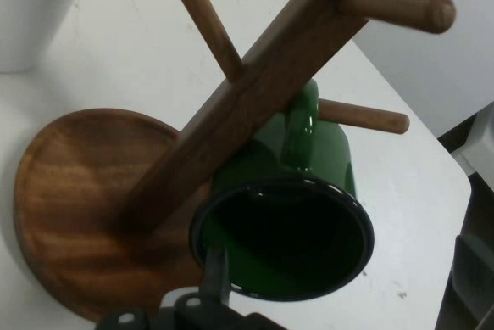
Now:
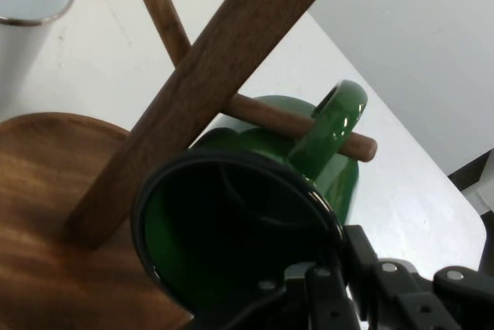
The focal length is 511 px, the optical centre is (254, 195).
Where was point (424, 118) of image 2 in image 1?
[413, 83]
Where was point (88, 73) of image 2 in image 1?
[103, 41]
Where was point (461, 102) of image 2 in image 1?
[448, 66]
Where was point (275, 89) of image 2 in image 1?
hidden
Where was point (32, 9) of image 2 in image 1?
out of view
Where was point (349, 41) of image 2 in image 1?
hidden
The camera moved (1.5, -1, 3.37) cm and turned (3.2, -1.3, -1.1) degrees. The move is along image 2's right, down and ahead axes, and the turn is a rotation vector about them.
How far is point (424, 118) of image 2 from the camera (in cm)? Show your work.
In image 1: (413, 83)
Lens distortion: small
Corrected for the turn = (413, 83) rotated by (-3.2, 1.3, 1.1) degrees = (426, 115)
Parallax in y = 115 - 118 = -3 px, too small to triangulate
Estimated depth ≈ 104.4 cm
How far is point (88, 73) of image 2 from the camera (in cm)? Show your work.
In image 1: (103, 41)
Lens distortion: small
Corrected for the turn = (103, 41) rotated by (-3.2, 1.3, 1.1) degrees = (120, 70)
Parallax in x = 120 - 88 = 32 px
Pixels from centre = 120 - 254 = -134 px
Depth = (focal length · move right - pixels from centre · move ahead) / parallax = (511 · 1.5 - (-134) · 3.37) / 32 = (766.5 - (-451.58)) / 32 = 1218.08 / 32 = 38.1 cm
